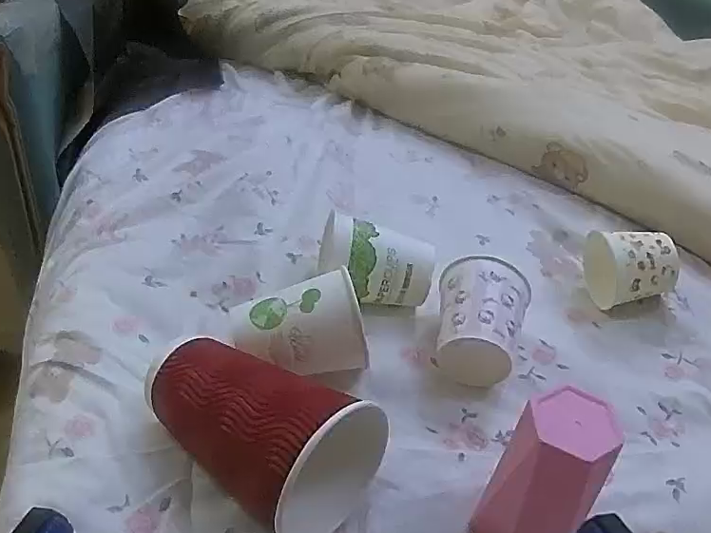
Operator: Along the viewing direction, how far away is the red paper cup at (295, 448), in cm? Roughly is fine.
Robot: About 26 cm from the camera.
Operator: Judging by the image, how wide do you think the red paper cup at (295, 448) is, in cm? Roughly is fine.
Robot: Just about 7 cm.
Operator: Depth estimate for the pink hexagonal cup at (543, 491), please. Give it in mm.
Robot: It's 265 mm away.
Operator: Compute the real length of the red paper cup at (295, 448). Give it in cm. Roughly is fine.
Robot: It's about 14 cm long.
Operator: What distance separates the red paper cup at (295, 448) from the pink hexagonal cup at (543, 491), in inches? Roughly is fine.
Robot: Just about 5 in.
